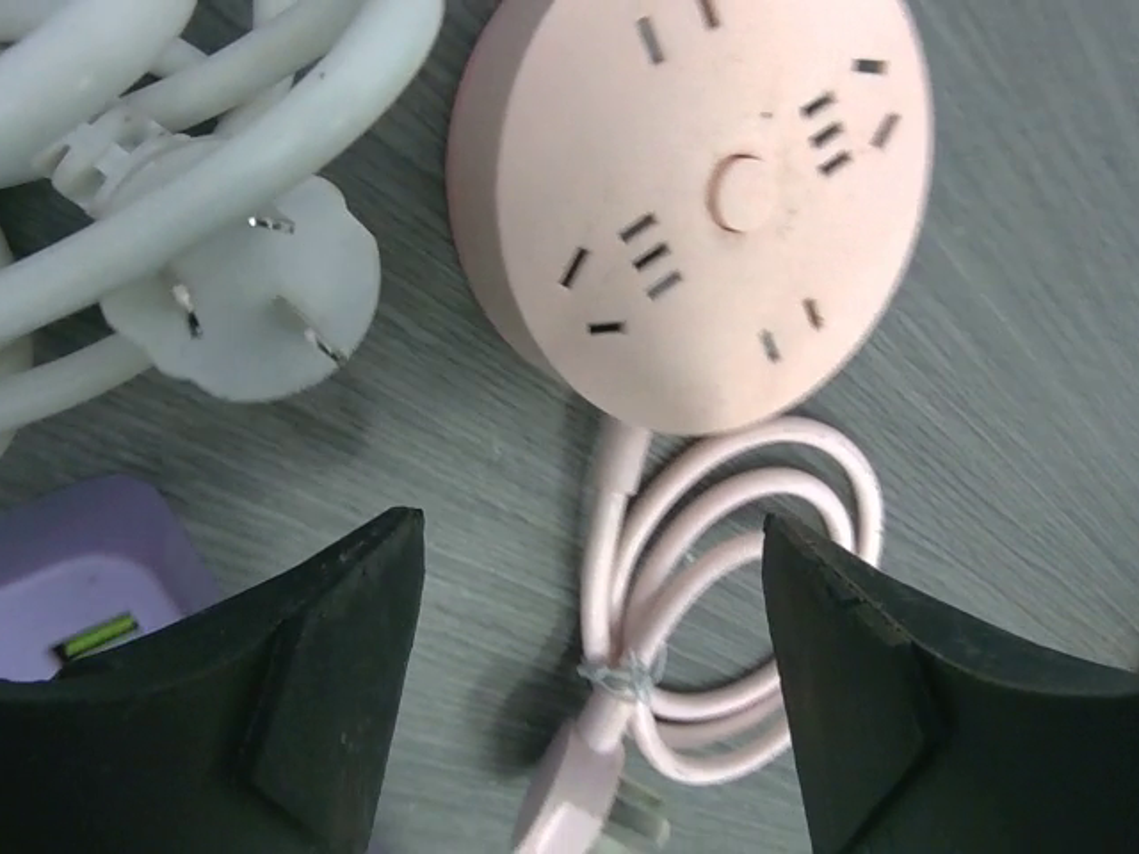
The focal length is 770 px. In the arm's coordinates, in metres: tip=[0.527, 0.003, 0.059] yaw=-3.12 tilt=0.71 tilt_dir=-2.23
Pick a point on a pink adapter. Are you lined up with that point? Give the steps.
Pink adapter: at (689, 159)
Spot straight below the gripper: (519, 463)
Error right in the picture ~ 0.021 m
Error up in the picture ~ 0.068 m
Picture right, in the arm's axes = (cos(yaw), sin(yaw)) = (cos(-3.12), sin(-3.12)) = (-1.000, -0.022)
Picture up, in the arm's axes = (-sin(yaw), cos(yaw)) = (0.022, -1.000)
Move = error right * picture right + error up * picture up = 0.021 * (-1.000, -0.022) + 0.068 * (0.022, -1.000) = (-0.020, -0.068) m
New position = tip + move = (0.527, 0.003) + (-0.020, -0.068) = (0.507, -0.065) m
Distance to move = sqrt((-0.020)**2 + (-0.068)**2) = 0.071 m
Lined up (within 0.02 m)? 0.071 >= 0.02, so no
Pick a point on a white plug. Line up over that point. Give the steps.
White plug: at (250, 319)
Spot straight below the gripper: (519, 463)
Error right in the picture ~ -0.056 m
Error up in the picture ~ 0.048 m
Picture right, in the arm's axes = (cos(yaw), sin(yaw)) = (cos(-3.12), sin(-3.12)) = (-1.000, -0.022)
Picture up, in the arm's axes = (-sin(yaw), cos(yaw)) = (0.022, -1.000)
Move = error right * picture right + error up * picture up = -0.056 * (-1.000, -0.022) + 0.048 * (0.022, -1.000) = (0.057, -0.047) m
New position = tip + move = (0.527, 0.003) + (0.057, -0.047) = (0.584, -0.044) m
Distance to move = sqrt(0.057**2 + (-0.047)**2) = 0.074 m
Lined up before moving (within 0.02 m)? 0.074 >= 0.02, so no
